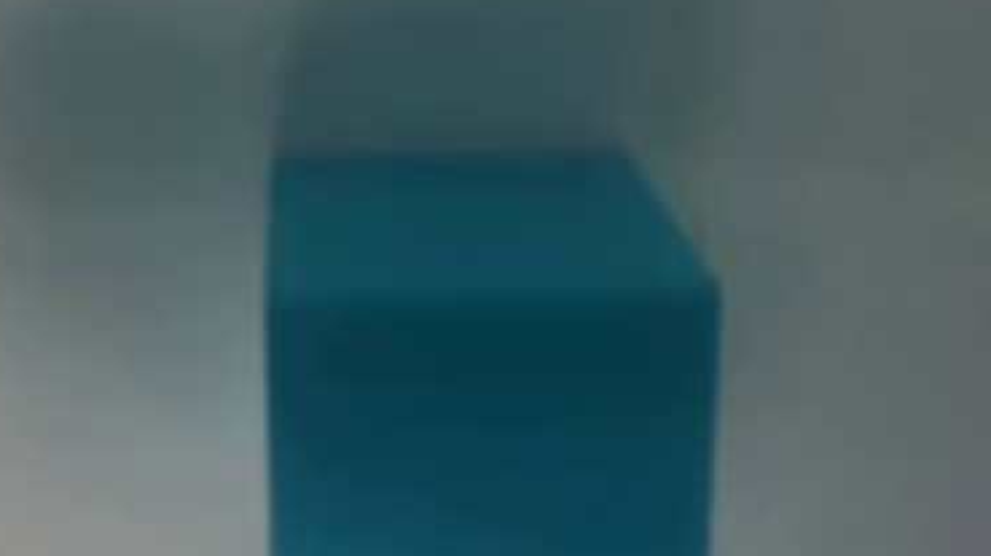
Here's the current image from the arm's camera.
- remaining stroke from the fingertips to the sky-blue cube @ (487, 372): 0.019 m
